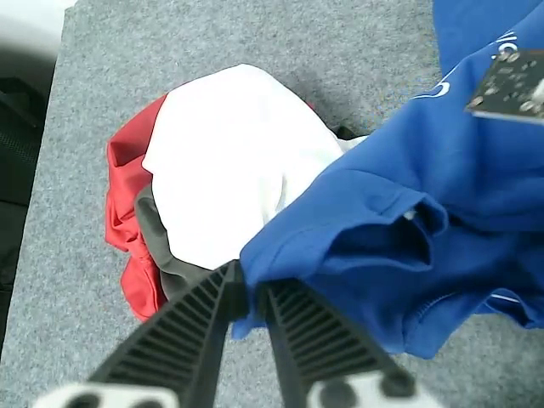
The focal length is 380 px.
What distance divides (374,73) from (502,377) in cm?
26.0

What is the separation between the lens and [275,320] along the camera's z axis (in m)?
0.10

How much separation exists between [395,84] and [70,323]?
397mm

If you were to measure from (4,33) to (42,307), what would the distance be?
0.45m

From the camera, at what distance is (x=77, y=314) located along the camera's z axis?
1.315 feet

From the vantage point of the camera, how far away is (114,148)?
31.4cm

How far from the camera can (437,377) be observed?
0.898ft

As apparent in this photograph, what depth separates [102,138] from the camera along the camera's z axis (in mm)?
451

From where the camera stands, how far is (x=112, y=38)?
19.15 inches

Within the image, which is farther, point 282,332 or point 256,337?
point 256,337

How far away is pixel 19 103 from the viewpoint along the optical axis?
68.4 cm

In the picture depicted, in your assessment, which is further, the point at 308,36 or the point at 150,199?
the point at 308,36

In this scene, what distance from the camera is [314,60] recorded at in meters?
0.37

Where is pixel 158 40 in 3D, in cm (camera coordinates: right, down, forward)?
(-13.3, -19.5, 45.7)

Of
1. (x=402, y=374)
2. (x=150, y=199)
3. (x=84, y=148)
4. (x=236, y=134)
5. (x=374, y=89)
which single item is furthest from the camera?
(x=84, y=148)

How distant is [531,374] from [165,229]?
278 mm

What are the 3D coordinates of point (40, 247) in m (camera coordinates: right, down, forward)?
(-0.265, 0.049, 0.443)
